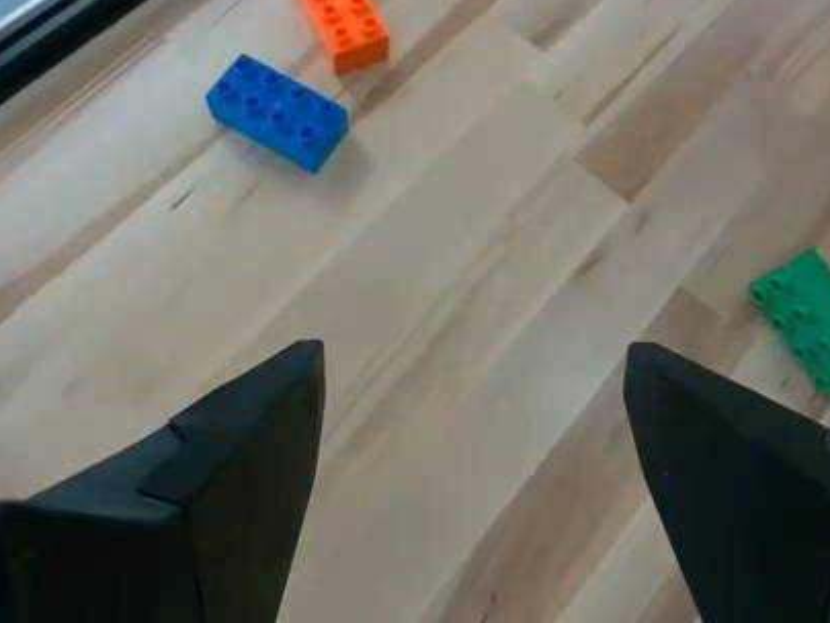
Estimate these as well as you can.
Determine whether a 20 cm forward translation of the gripper leaves the fingertips short of the point level with the blue block at 269,107. Reply YES or NO.
Answer:
YES
Looking at this image, is the gripper to the left of the blue block at 269,107? Reply YES or NO.
Answer:
NO
Down or up in the image: which way moves the gripper toward the blue block at 269,107?
Answer:
Up
